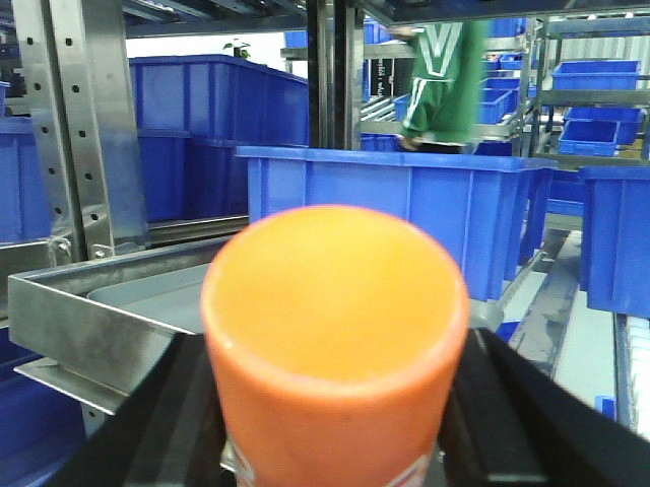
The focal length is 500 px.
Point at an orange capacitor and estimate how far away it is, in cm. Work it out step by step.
Pixel: (335, 304)
Opposite edges: (207, 345), (463, 345)
Size in the image = 463 − 207 = 256 px
Physical size ≈ 4.1 cm
Depth = focal length × physical size ÷ size in the image = 500 × 4.1 ÷ 256 = 8.0 cm
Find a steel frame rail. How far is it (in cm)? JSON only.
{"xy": [91, 325], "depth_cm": 46.5}
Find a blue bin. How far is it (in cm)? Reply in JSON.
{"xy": [396, 203], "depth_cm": 56.9}
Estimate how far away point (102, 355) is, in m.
0.466
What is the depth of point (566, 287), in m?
0.606
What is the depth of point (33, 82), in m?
0.580
